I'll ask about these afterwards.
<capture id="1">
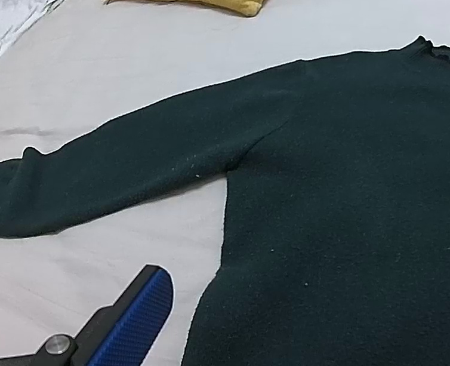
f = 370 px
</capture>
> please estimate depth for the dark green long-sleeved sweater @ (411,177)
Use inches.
Relative to the camera, the dark green long-sleeved sweater @ (411,177) sits at a depth of 10.5 inches.
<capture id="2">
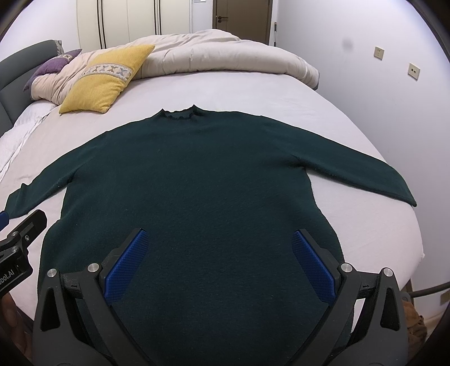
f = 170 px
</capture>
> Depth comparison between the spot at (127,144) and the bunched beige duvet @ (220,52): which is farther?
Given the spot at (127,144) and the bunched beige duvet @ (220,52), the farther one from the lens is the bunched beige duvet @ (220,52).
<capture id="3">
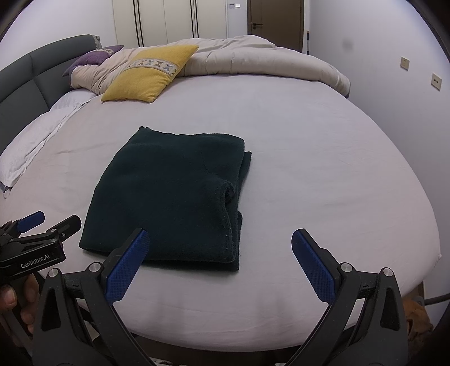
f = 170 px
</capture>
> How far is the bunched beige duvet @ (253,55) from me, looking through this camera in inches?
The distance from the camera to the bunched beige duvet @ (253,55) is 34.1 inches.
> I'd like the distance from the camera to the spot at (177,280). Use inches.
Seen from the camera, the spot at (177,280) lies at a depth of 9.4 inches.
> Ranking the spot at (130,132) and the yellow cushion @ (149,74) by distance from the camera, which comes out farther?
As for the spot at (130,132) and the yellow cushion @ (149,74), the farther away is the yellow cushion @ (149,74).
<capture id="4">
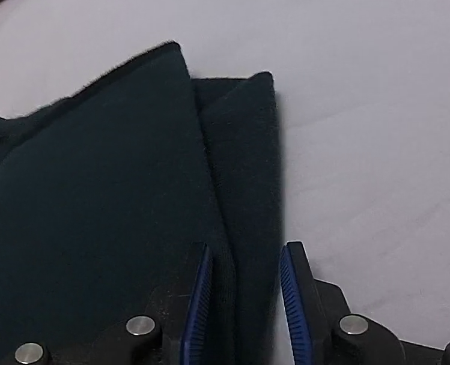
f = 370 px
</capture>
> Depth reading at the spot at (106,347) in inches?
In camera coordinates, the spot at (106,347) has a depth of 2.9 inches.
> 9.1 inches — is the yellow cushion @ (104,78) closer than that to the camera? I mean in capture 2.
No.
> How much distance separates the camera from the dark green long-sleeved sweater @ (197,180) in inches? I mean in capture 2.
The picture puts the dark green long-sleeved sweater @ (197,180) at a depth of 10.4 inches.
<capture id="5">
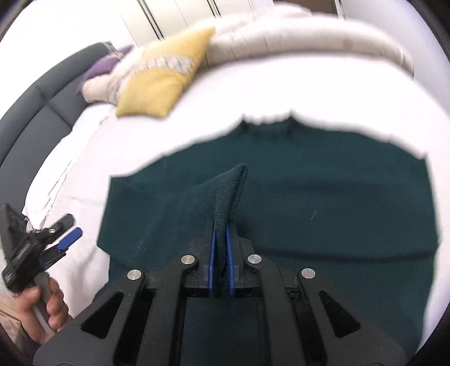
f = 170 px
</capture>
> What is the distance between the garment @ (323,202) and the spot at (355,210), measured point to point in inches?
Measured point to point, the garment @ (323,202) and the spot at (355,210) are 1.5 inches apart.
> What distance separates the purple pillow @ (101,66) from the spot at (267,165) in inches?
distance from the purple pillow @ (101,66) to the spot at (267,165) is roughly 47.8 inches
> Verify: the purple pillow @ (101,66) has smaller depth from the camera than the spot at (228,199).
No.
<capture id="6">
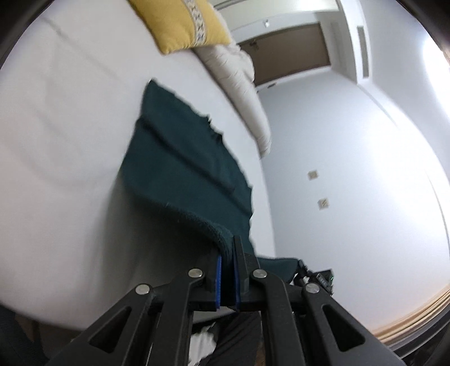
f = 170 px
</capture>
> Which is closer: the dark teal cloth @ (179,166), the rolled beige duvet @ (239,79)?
Measured from the camera, the closer of the dark teal cloth @ (179,166) and the rolled beige duvet @ (239,79) is the dark teal cloth.
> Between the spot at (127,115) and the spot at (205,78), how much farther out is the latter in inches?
The distance from the camera to the spot at (205,78) minus the distance to the spot at (127,115) comes out to 16.4 inches.
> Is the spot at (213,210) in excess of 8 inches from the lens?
Yes.
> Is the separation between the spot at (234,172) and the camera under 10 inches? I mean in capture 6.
No.
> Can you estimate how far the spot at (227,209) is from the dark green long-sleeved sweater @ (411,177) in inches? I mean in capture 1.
In the real scene, the dark green long-sleeved sweater @ (411,177) and the spot at (227,209) are separated by 5.9 inches, point to point.
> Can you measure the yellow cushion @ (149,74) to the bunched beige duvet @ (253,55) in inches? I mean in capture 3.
The real-world distance between the yellow cushion @ (149,74) and the bunched beige duvet @ (253,55) is approximately 24.9 inches.
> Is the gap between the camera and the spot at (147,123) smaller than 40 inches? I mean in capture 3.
Yes.
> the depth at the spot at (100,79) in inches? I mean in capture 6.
The distance between the lens and the spot at (100,79) is 7.2 inches.
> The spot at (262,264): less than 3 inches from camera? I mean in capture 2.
No.
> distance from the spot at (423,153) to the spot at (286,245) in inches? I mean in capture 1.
The distance from the spot at (423,153) to the spot at (286,245) is 5.7 inches.
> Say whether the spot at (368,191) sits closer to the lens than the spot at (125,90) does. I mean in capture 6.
No.
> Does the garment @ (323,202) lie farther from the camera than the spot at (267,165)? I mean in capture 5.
No.
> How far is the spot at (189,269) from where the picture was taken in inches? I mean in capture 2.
The estimated depth of the spot at (189,269) from the camera is 7.0 inches.
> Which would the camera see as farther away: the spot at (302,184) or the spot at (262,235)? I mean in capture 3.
From the camera's viewpoint, the farther of the spot at (302,184) and the spot at (262,235) is the spot at (302,184).
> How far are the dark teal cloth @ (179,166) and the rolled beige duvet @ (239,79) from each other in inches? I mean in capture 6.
From the dark teal cloth @ (179,166) to the rolled beige duvet @ (239,79) it is 29.2 inches.
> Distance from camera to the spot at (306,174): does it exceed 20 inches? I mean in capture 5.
No.
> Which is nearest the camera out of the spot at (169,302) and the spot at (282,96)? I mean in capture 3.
Measured from the camera, the closer of the spot at (169,302) and the spot at (282,96) is the spot at (169,302).
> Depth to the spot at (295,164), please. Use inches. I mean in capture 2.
Relative to the camera, the spot at (295,164) sits at a depth of 11.2 inches.
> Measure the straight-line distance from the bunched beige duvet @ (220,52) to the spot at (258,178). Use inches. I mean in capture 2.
The straight-line distance between the bunched beige duvet @ (220,52) and the spot at (258,178) is 27.3 inches.
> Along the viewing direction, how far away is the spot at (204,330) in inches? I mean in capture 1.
From where the picture was taken, the spot at (204,330) is about 8.6 inches away.
